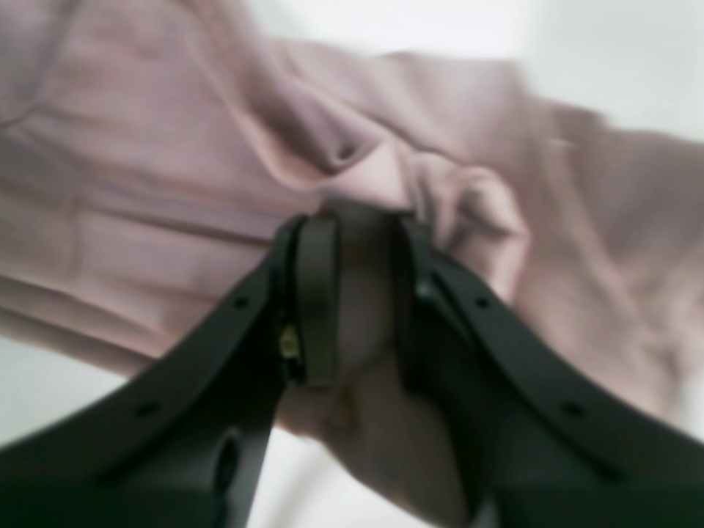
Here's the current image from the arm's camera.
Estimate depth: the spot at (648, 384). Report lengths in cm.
10.0 centimetres

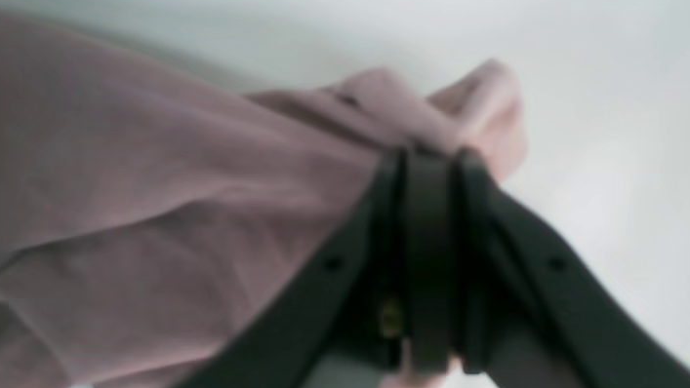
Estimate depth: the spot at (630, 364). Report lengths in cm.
5.8 centimetres

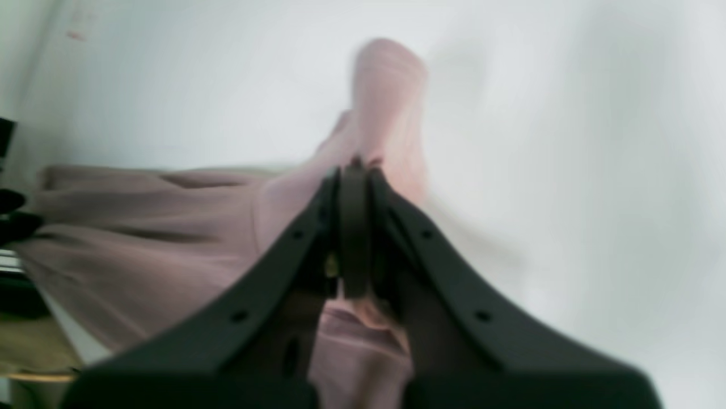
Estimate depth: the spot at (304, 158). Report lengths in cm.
24.6 centimetres

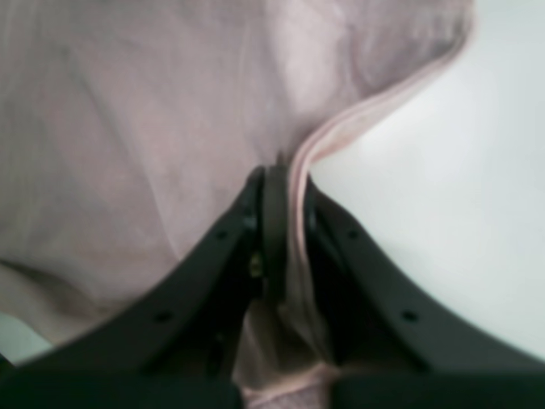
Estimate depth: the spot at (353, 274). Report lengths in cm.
6.9 centimetres

